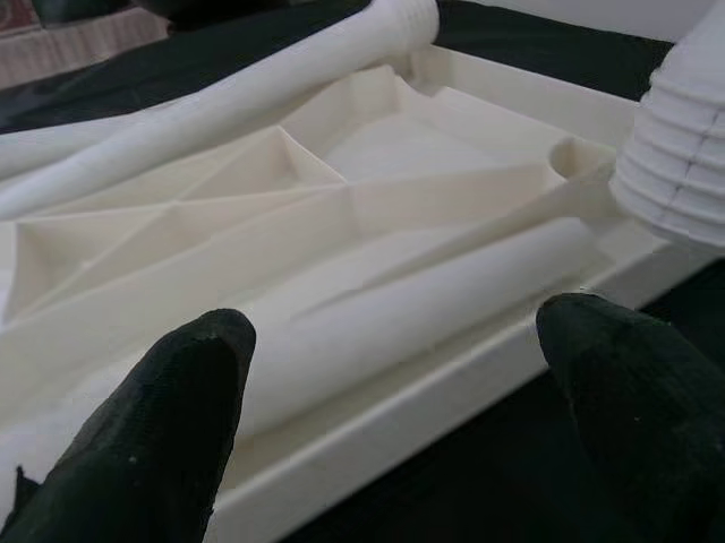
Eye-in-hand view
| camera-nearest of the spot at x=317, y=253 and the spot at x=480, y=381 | spot at x=480, y=381 |
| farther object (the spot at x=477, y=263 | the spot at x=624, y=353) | spot at x=477, y=263 |
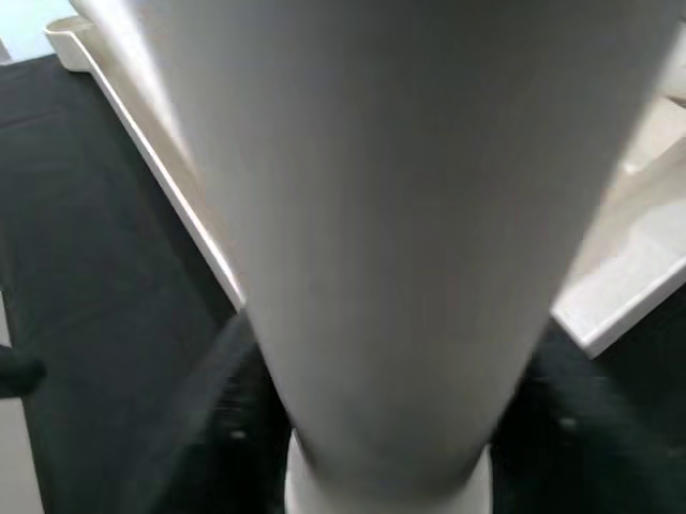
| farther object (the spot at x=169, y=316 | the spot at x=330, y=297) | spot at x=169, y=316 |
